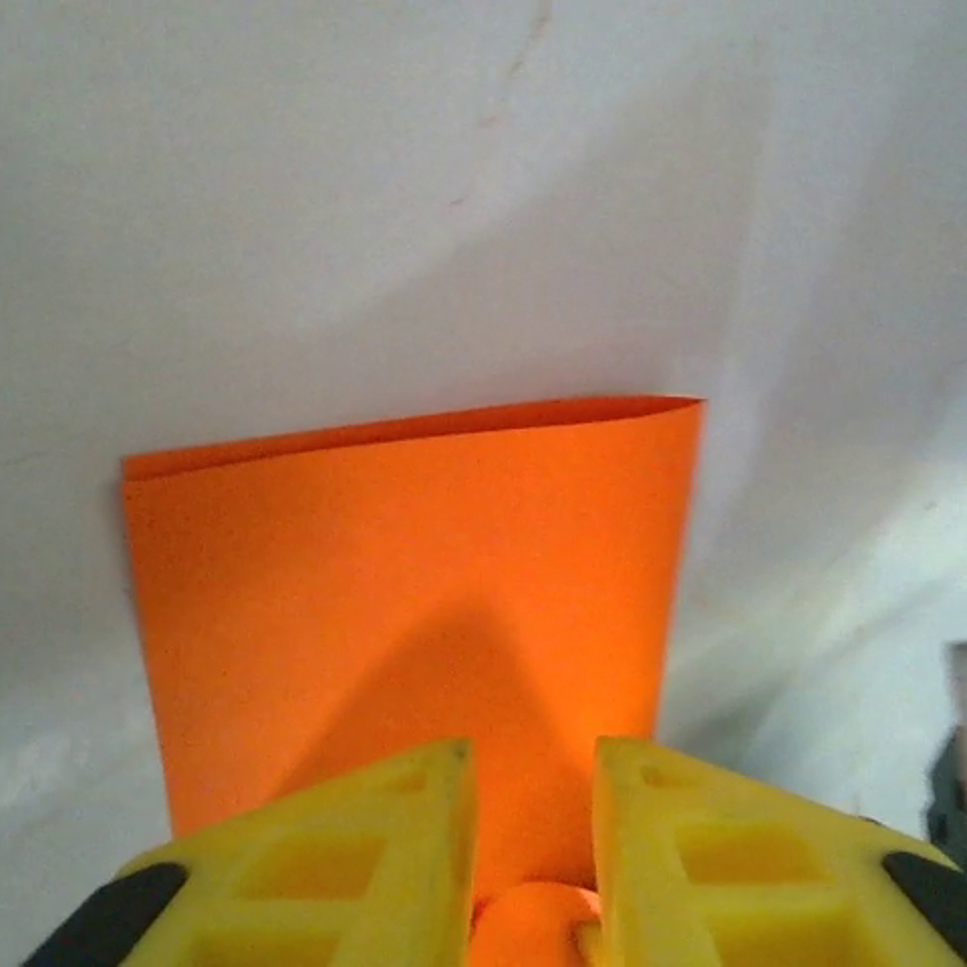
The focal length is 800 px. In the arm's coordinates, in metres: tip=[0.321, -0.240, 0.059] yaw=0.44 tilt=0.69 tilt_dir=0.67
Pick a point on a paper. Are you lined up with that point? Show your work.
Paper: pixel (399, 585)
Spot straight below the gripper: (355, 637)
Gap right in the picture ≈ 0.008 m
Gap up in the picture ≈ 0.006 m
Picture right, in the arm's axes = (cos(yaw), sin(yaw)) = (cos(0.44), sin(0.44)) = (0.905, 0.426)
Picture up, in the arm's axes = (-sin(yaw), cos(yaw)) = (-0.426, 0.905)
Move = gap right × picture right + gap up × picture up = 0.008 × (0.905, 0.426) + 0.006 × (-0.426, 0.905) = (0.005, 0.009) m
New position = tip + move = (0.321, -0.240) + (0.005, 0.009) = (0.326, -0.231) m
Length of the move = √(0.005² + 0.009²) = 0.010 m
Lined up (within 0.02 m)? 0.010 < 0.02, so yes
